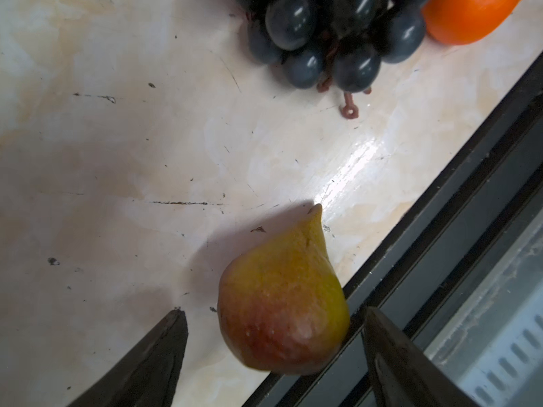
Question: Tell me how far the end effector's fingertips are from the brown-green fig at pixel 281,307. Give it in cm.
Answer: 2.8

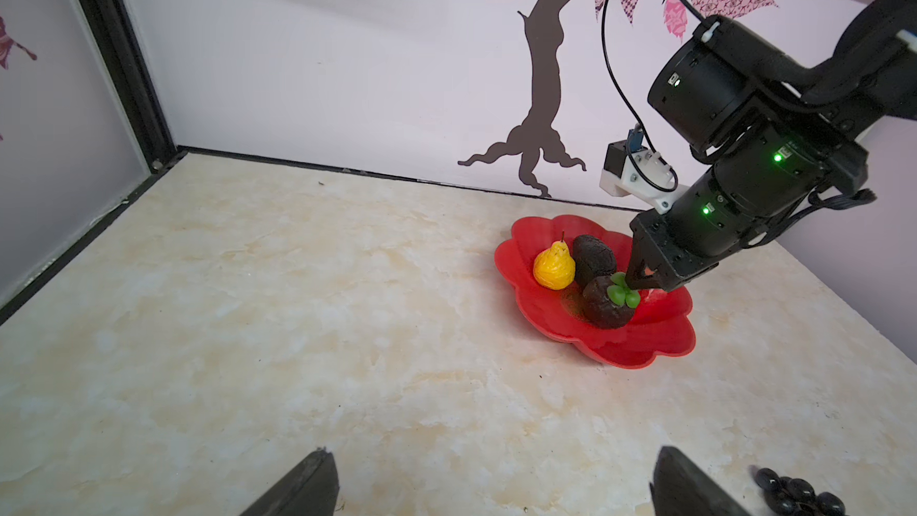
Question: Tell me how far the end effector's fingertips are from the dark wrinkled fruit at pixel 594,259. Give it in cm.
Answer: 39.3

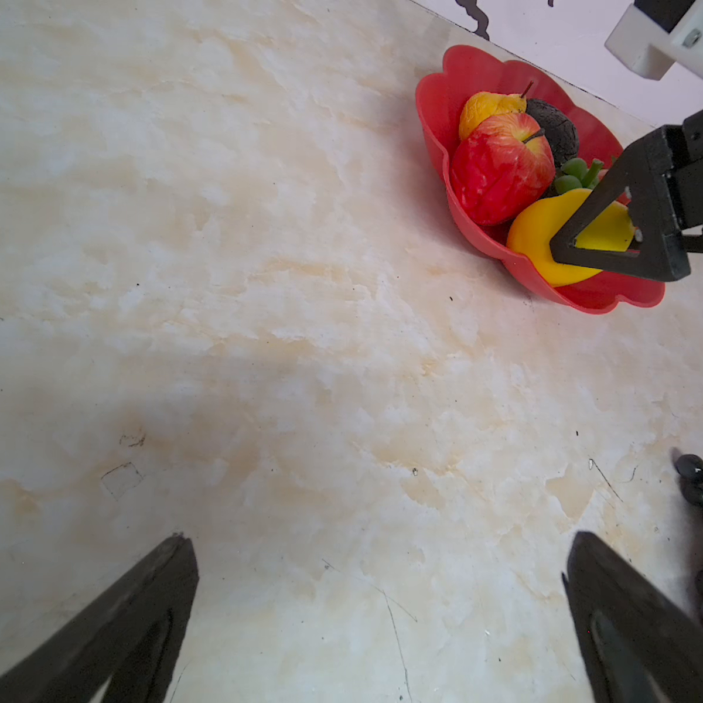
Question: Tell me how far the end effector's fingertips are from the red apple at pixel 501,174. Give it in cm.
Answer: 25.8

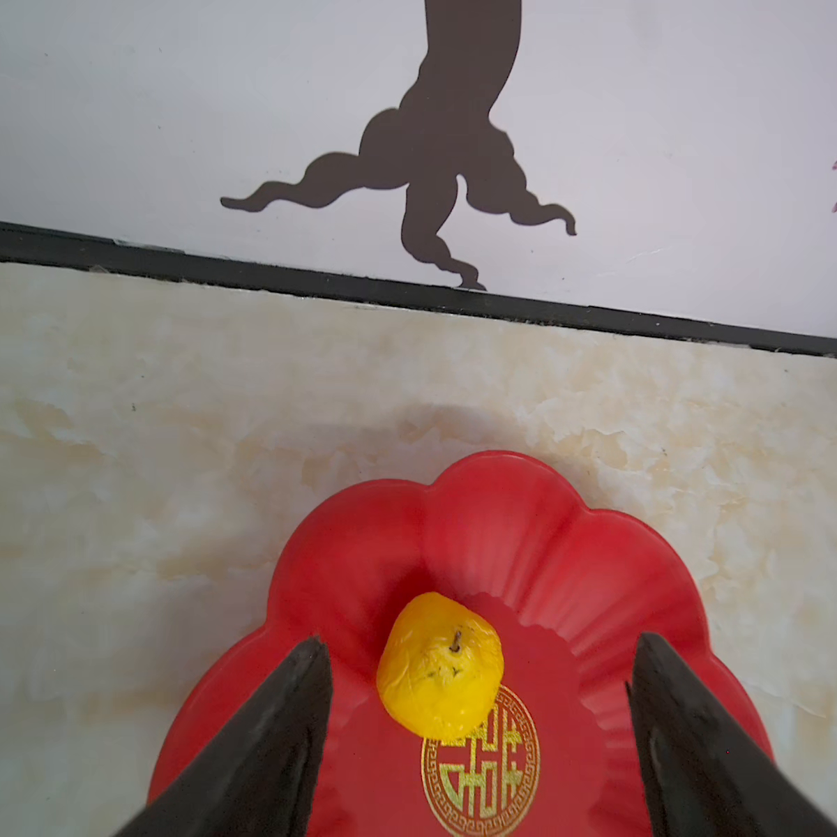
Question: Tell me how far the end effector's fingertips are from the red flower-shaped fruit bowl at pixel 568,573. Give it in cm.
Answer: 17.7

